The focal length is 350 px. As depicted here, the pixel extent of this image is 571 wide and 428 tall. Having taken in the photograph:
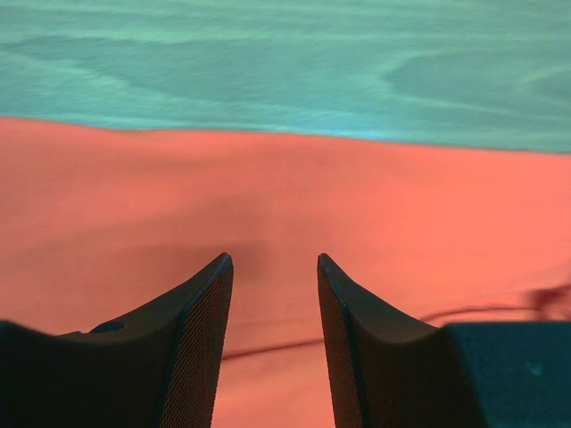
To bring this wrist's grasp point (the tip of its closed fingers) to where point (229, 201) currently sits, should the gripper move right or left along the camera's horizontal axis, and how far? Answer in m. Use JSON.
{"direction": "left", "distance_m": 0.024}

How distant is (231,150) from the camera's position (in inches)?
6.98

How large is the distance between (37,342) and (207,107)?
0.157 m

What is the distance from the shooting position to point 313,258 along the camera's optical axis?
19.8 cm

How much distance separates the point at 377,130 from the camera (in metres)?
0.204

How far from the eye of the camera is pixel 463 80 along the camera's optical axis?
21.6 cm

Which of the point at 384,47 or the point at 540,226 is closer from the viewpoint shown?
the point at 384,47

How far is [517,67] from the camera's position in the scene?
22.6 centimetres

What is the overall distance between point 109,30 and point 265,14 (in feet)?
0.252

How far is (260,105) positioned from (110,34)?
7.7cm

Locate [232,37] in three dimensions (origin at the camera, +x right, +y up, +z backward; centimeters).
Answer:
(-2.8, 9.2, -17.8)

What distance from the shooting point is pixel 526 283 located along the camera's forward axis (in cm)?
23.5

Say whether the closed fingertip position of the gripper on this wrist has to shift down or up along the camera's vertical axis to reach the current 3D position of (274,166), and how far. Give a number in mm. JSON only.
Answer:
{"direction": "up", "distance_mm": 46}

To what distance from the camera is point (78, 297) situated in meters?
0.165

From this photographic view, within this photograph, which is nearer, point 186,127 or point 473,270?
point 186,127

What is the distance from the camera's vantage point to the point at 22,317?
159 millimetres

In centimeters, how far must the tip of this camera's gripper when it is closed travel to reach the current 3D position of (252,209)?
4.5

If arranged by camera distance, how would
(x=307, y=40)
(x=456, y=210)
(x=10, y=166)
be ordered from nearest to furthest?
(x=10, y=166), (x=307, y=40), (x=456, y=210)

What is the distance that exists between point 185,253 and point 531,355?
166 millimetres

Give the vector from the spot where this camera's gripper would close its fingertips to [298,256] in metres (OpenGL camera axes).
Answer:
(0.012, -0.003, -0.047)

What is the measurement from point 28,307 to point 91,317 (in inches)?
1.05

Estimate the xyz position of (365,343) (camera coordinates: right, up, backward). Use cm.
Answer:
(1.3, -2.1, -5.9)

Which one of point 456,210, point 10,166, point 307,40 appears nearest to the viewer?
point 10,166

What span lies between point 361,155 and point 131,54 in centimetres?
12.8

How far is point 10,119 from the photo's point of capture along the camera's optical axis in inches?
5.89

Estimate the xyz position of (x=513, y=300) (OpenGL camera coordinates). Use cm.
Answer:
(15.5, -5.7, -23.7)
